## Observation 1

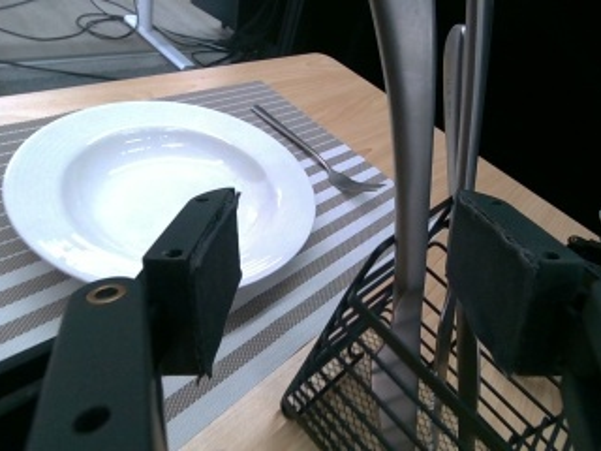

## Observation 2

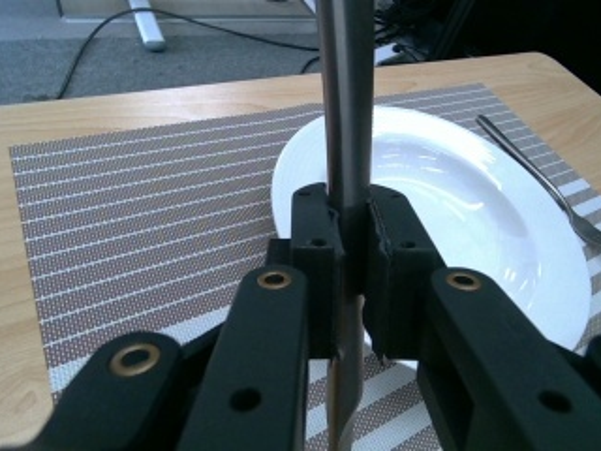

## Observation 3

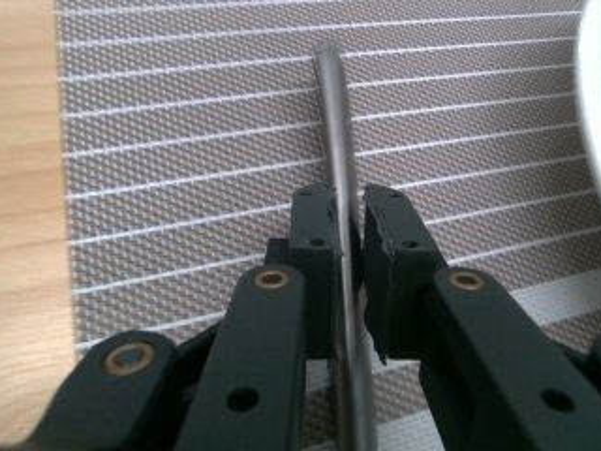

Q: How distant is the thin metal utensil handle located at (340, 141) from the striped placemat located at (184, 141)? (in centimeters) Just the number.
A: 4.6
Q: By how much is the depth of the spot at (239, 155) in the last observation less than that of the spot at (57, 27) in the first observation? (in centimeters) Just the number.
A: 168.0
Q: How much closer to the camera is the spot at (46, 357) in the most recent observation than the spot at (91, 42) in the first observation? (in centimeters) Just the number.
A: 168.4
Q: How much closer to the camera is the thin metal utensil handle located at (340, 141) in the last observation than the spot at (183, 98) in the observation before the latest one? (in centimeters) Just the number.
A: 22.1
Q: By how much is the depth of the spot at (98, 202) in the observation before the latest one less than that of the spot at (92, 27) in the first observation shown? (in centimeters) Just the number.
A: 163.2
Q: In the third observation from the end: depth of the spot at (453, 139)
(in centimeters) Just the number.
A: 17.8
